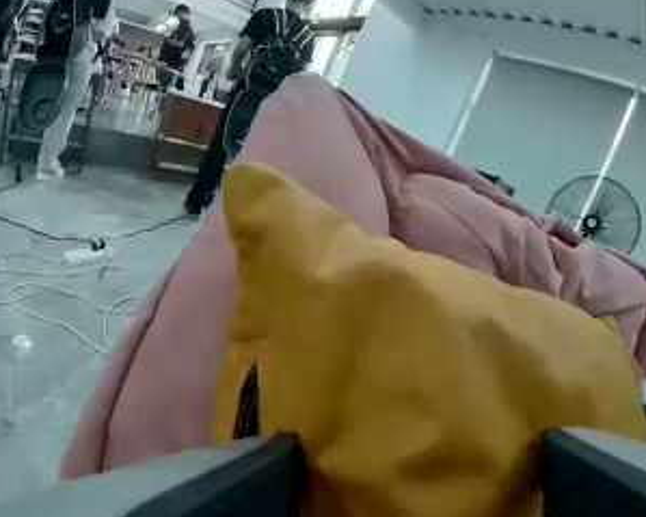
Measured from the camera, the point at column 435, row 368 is 9.4 cm away.
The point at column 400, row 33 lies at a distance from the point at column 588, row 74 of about 271.3 cm.
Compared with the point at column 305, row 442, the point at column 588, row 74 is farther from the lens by 226.7 cm.
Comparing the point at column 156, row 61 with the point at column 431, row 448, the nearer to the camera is the point at column 431, row 448.
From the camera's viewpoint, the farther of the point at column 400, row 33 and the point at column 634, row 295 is the point at column 400, row 33.
